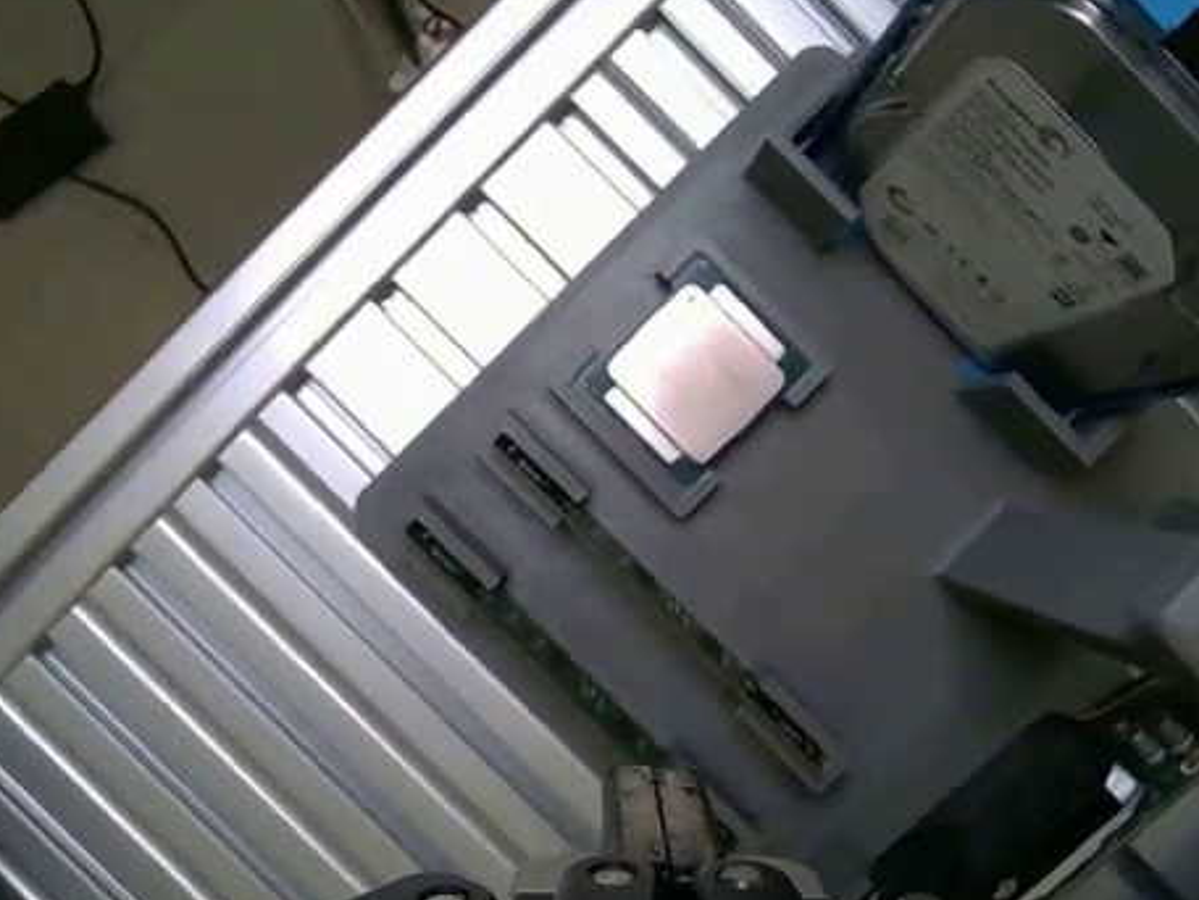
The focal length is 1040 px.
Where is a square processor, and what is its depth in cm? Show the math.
Position in the image: (695, 375)
Opposite edges: (638, 433), (754, 317)
Apparent size = √((754 − 638)² + (433 − 317)²) = 164 px
Physical size ≈ 4.8 cm
Depth = focal length × physical size ÷ apparent size = 1040 × 4.8 ÷ 164 = 30.4 cm
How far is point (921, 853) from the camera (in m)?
0.28
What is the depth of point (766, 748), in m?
0.32
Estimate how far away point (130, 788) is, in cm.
33.8
